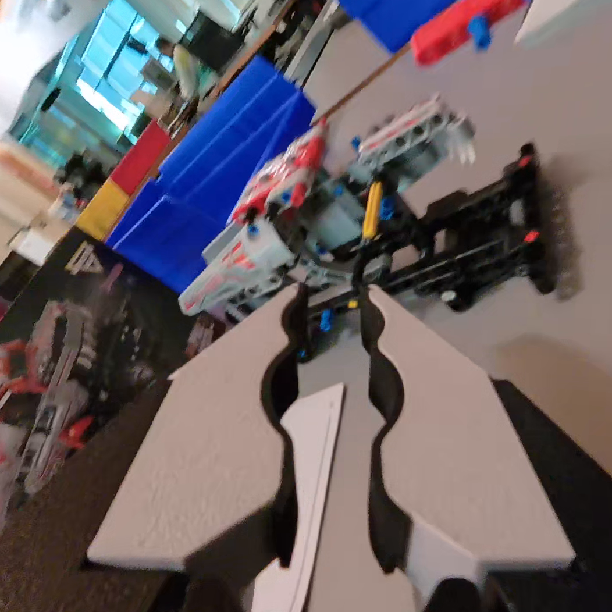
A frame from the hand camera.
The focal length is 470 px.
Range to the beam @ <479, 17>? Use a full sentence. Answer: The beam @ <479, 17> lies at roughly 13.5 centimeters from the camera.
Range to point <525, 36>? Use a full sentence. Answer: Point <525, 36> lies at roughly 12.9 centimeters from the camera.
Range to point <109, 454>? Use a full sentence. Answer: Point <109, 454> lies at roughly 8.0 centimeters from the camera.
Range to point <351, 511>? Use a full sentence. Answer: Point <351, 511> lies at roughly 18.4 centimeters from the camera.
Range to point <261, 32>? Use a full sentence. Answer: Point <261, 32> lies at roughly 332.2 centimeters from the camera.
Range to point <594, 287>? Use a full sentence. Answer: Point <594, 287> lies at roughly 16.1 centimeters from the camera.
How far is point <168, 142> from where the picture was taken? Use a full sentence. Answer: Point <168, 142> has a depth from the camera of 217.1 centimeters.
From the camera, how far is point <539, 373>? Use a full sentence. Answer: From the viewpoint of this photo, point <539, 373> is 15.7 centimeters away.
